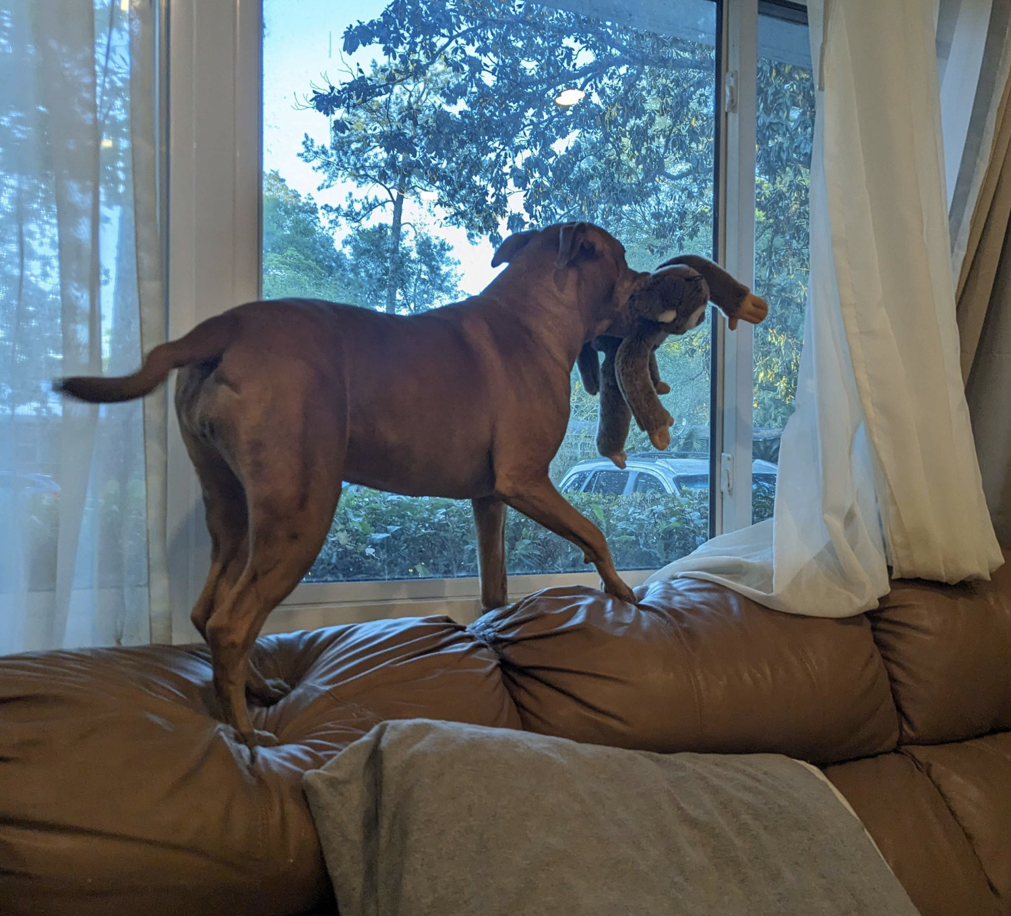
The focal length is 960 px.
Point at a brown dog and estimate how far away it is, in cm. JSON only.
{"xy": [378, 424], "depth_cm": 127.6}
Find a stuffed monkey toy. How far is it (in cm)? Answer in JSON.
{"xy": [642, 340], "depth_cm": 147.4}
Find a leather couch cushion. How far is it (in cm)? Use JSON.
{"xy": [693, 673], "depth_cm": 138.3}
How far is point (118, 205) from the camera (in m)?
1.396
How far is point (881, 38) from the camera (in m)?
1.551
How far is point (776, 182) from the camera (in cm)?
204.7
